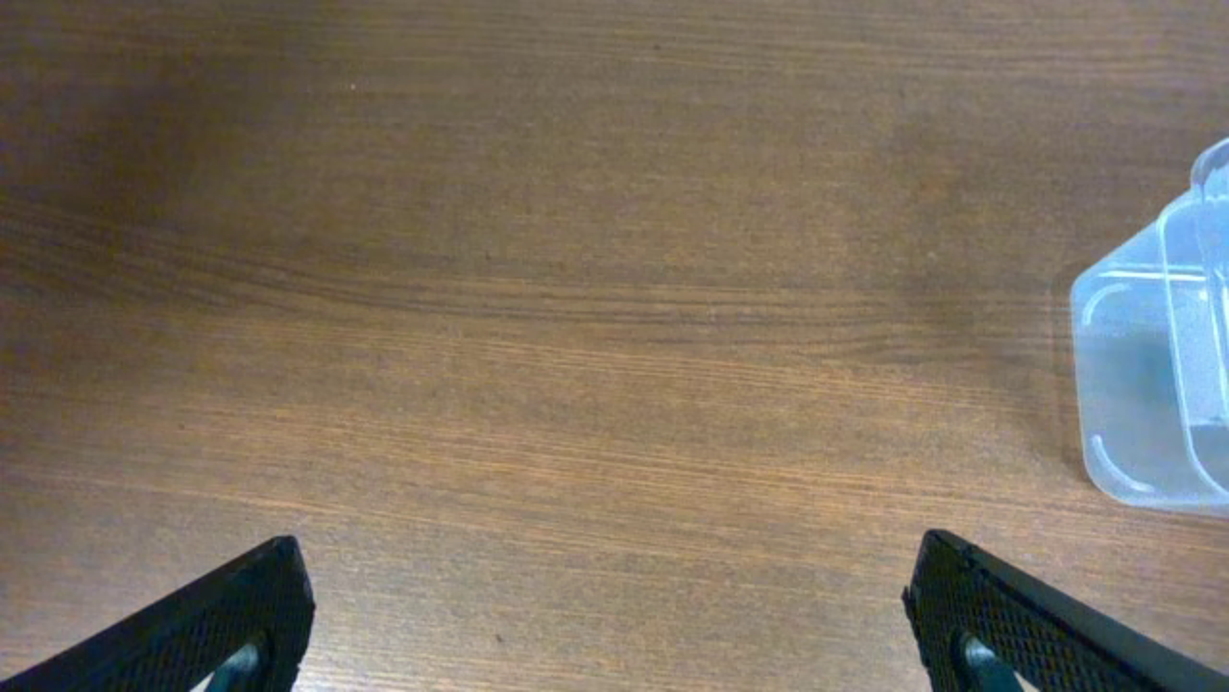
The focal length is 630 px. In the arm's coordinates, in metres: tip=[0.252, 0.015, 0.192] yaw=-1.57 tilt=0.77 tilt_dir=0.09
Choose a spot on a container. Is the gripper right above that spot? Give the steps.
Container: pixel (1172, 250)
Going straight down, the gripper lands at: (650, 557)
Offset right in the picture ≈ 0.202 m
Offset up in the picture ≈ 0.111 m
Picture right, in the arm's axes = (cos(yaw), sin(yaw)) = (cos(-1.57), sin(-1.57)) = (0.001, -1.000)
Picture up, in the arm's axes = (-sin(yaw), cos(yaw)) = (1.000, 0.001)
Move = offset right × picture right + offset up × picture up = 0.202 × (0.001, -1.000) + 0.111 × (1.000, 0.001) = (0.111, -0.202) m
New position = tip + move = (0.252, 0.015) + (0.111, -0.202) = (0.363, -0.187) m
Length of the move = √(0.111² + (-0.202)²) = 0.230 m
Lined up (within 0.02 m)? 0.230 ≥ 0.02, so no
